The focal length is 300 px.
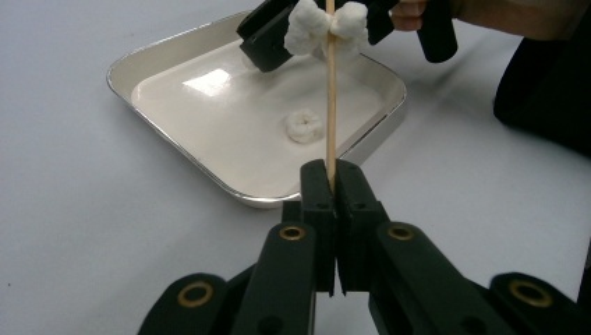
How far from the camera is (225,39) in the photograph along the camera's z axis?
0.794 feet

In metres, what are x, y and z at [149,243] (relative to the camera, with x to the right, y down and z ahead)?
(-0.066, 0.034, 0.136)

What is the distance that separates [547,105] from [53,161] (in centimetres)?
29.5

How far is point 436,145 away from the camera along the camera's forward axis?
7.83 inches

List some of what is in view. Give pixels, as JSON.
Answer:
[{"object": "thin wooden skewer", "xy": [331, 105]}]

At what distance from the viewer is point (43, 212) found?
14.0 cm

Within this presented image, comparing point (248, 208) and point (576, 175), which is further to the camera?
point (576, 175)

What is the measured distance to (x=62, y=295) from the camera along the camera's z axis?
11.9 centimetres

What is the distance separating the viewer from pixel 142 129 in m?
0.180

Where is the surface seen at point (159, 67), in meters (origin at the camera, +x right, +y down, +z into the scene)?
(-0.095, -0.070, 0.209)

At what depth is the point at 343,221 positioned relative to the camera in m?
0.079

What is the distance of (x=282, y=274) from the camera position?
0.184 ft

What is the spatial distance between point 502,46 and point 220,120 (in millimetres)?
296

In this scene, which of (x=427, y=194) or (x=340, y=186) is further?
(x=427, y=194)

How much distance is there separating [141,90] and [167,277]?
12.9cm

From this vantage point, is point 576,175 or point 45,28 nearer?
point 576,175

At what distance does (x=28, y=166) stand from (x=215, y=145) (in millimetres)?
94

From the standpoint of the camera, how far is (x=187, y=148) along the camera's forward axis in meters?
0.172
